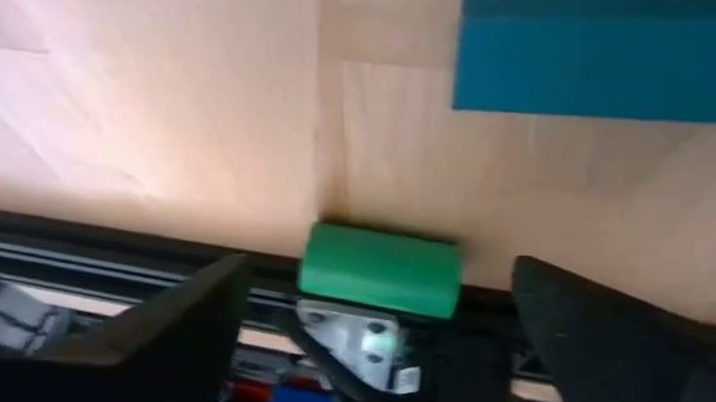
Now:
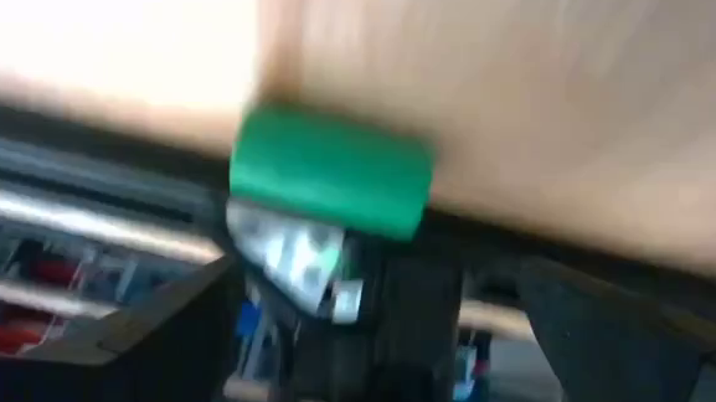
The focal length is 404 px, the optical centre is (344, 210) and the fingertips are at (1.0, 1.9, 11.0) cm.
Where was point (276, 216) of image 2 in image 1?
[340, 309]
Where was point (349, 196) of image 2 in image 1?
[396, 290]
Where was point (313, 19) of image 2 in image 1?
[352, 161]
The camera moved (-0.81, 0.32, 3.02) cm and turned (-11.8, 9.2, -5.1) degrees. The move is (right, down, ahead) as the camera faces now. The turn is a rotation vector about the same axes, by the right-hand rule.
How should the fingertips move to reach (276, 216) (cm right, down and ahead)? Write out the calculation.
Match in image 1: (340, 309)
Lens distortion: small
With the camera's turn undone = (340, 309) rotated by (11.8, -9.2, 5.1) degrees = (270, 221)
Shift in x = 270 - 276 = -6 px, too small to triangulate
Depth by eye ≈ 16.9 cm
Right of the camera = (x - centre x) · depth / focal length = (276 - 344) · 16.9 / 404 = -2.8 cm
Down from the camera = (y - centre y) · depth / focal length = (216 - 210) · 16.9 / 404 = 0.3 cm
Offset = (right, down, depth) - fingertips = (-2.8, 0.3, 16.9) - (1.0, 1.9, 11.0) = (-3.8, -1.6, 5.9) cm
Between the fingers? no
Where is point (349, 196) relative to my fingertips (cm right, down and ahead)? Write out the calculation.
Match in image 1: (396, 290)
Lens distortion: small
With the camera's turn undone = (396, 290) rotated by (11.8, -9.2, 5.1) degrees = (327, 207)
Shift in x = 327 - 349 = -22 px
Pixels from centre = 327 - 344 = -17 px
Depth = (focal length · move right - pixels from centre · move ahead) / shift = (404 · (-0.81) - (-17) · 3.02) / (-22) = (-327.24 - (-51.34)) / (-22) = -275.9 / (-22) = 12.5 cm
Right of the camera = (x - centre x) · depth / focal length = (349 - 344) · 12.5 / 404 = 0.2 cm
Down from the camera = (y - centre y) · depth / focal length = (196 - 210) · 12.5 / 404 = -0.4 cm
Offset = (right, down, depth) - fingertips = (0.2, -0.4, 12.5) - (1.0, 1.9, 11.0) = (-0.8, -2.3, 1.5) cm
Between the fingers? no
